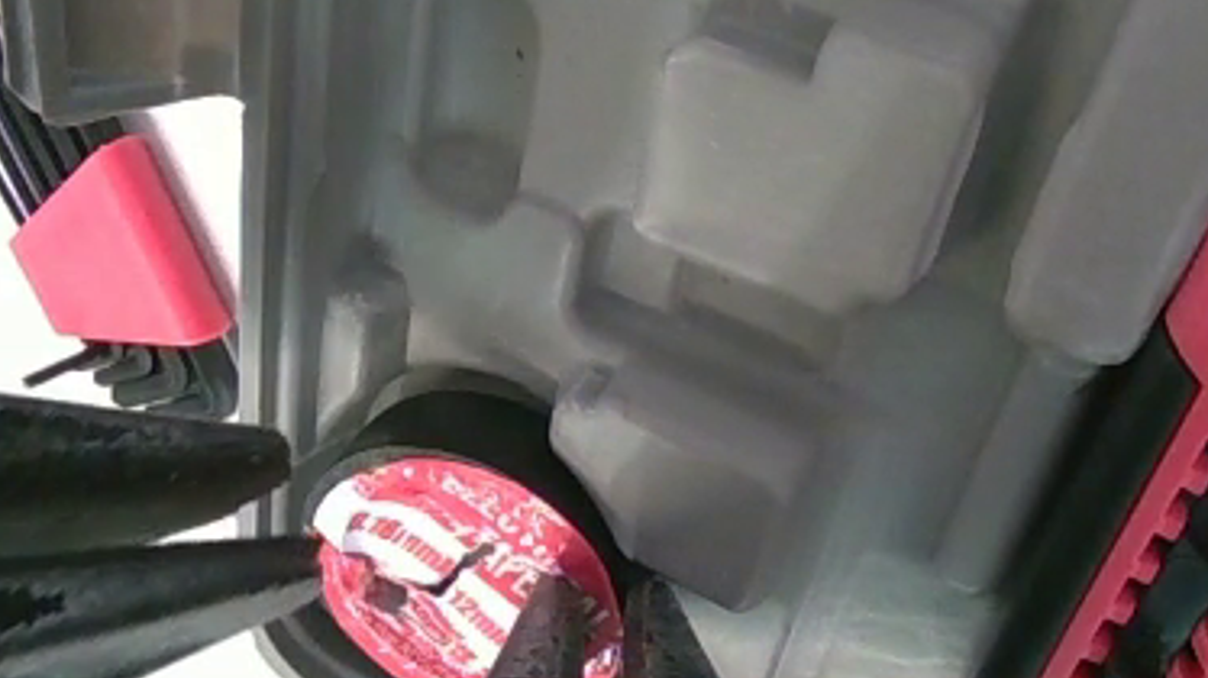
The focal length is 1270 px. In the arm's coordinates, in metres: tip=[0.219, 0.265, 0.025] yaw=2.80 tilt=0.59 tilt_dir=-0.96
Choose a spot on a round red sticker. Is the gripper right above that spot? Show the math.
Round red sticker: at (440, 544)
Where the gripper would land: (604, 602)
Offset right in the image ≈ -0.018 m
Offset up in the image ≈ 0.008 m
Image right, in the arm's axes = (cos(yaw), sin(yaw)) = (cos(2.80), sin(2.80)) = (-0.942, 0.335)
Image up, in the arm's axes = (-sin(yaw), cos(yaw)) = (-0.335, -0.942)
Move = offset right * image right + offset up * image up = -0.018 * (-0.942, 0.335) + 0.008 * (-0.335, -0.942) = (0.014, -0.014) m
New position = tip + move = (0.219, 0.265) + (0.014, -0.014) = (0.233, 0.251) m
Distance to move = sqrt(0.014^2 + (-0.014)^2) = 0.01980 m
Lined up (within 0.02 m)? 0.01980 < 0.02, so yes
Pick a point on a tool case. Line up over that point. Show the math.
Tool case: at (1015, 153)
Where the gripper would land: (604, 602)
Offset right in the image ≈ 0.037 m
Offset up in the image ≈ 0.060 m
Image right, in the arm's axes = (cos(yaw), sin(yaw)) = (cos(2.80), sin(2.80)) = (-0.942, 0.335)
Image up, in the arm's axes = (-sin(yaw), cos(yaw)) = (-0.335, -0.942)
Move = offset right * image right + offset up * image up = 0.037 * (-0.942, 0.335) + 0.060 * (-0.335, -0.942) = (-0.055, -0.044) m
New position = tip + move = (0.219, 0.265) + (-0.055, -0.044) = (0.164, 0.221) m
Distance to move = sqrt((-0.055)^2 + (-0.044)^2) = 0.070 m
Lined up before moving (within 0.02 m)? 0.070 >= 0.02, so no
